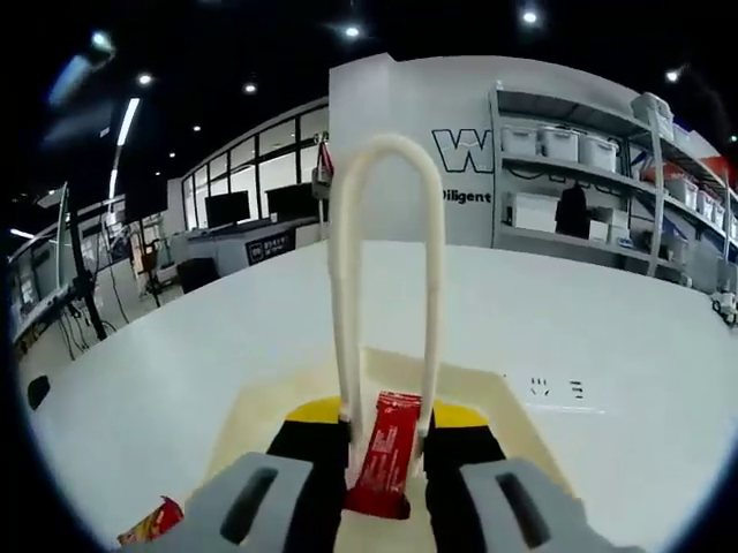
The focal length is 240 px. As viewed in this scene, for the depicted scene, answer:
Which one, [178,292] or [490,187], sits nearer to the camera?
[490,187]

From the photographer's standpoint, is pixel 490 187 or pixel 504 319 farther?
pixel 490 187

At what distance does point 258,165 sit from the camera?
10.691 feet

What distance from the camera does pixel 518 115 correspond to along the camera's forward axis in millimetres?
1512

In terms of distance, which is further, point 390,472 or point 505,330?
point 505,330

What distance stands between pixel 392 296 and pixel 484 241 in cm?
206.4

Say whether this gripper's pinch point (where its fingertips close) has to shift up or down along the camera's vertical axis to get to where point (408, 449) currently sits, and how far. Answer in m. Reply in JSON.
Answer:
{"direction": "down", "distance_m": 0.039}

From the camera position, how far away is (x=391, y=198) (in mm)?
2303

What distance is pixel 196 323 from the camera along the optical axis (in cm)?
31.6

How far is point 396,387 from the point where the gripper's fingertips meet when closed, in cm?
6.4

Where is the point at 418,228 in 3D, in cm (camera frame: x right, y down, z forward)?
(36.4, -61.5, 234.0)

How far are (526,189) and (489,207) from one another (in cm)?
41.5

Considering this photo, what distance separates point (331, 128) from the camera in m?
2.078

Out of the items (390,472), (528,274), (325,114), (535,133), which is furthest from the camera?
(325,114)

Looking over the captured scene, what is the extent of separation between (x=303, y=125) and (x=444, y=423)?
12.476 feet

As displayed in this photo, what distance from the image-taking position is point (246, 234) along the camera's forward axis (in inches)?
65.95

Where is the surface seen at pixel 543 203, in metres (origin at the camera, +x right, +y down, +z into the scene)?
(1.231, -0.663, 1.456)

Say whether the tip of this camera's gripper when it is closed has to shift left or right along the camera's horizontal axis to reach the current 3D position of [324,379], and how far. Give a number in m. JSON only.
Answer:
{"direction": "left", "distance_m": 0.057}

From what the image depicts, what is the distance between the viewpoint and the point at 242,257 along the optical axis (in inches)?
68.46

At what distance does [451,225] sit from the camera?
222.8cm

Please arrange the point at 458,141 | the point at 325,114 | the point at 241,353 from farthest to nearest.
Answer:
1. the point at 325,114
2. the point at 458,141
3. the point at 241,353

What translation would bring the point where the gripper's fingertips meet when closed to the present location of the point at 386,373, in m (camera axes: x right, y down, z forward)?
(-0.007, 0.015, 0.068)

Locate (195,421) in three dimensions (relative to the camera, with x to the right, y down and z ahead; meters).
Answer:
(-0.168, 0.118, 0.147)

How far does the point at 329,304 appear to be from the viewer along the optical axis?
375 mm

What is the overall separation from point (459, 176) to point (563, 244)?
1.163 metres

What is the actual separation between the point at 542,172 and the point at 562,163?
0.591 m

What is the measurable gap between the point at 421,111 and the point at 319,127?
5.193 ft
